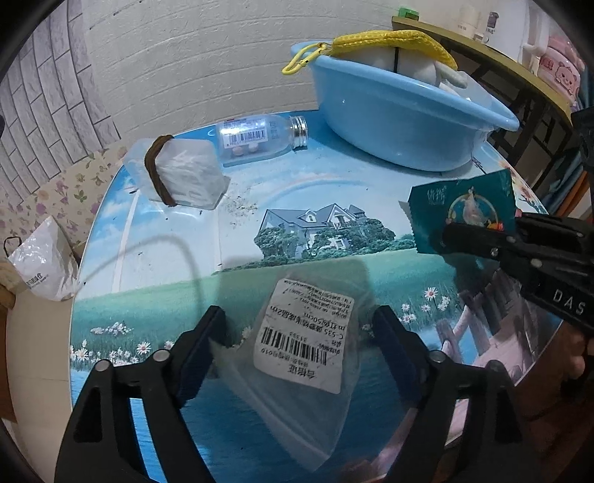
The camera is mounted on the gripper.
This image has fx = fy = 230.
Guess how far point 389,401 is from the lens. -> 93 mm
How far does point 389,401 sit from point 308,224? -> 122 mm
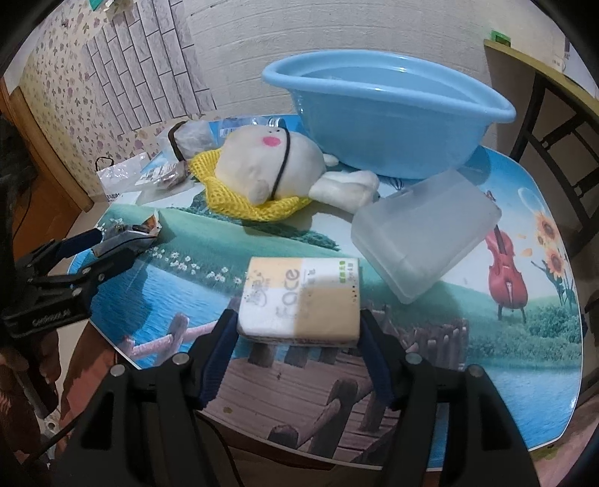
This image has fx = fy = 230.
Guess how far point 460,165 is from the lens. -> 164 mm
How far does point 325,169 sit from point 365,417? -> 163 mm
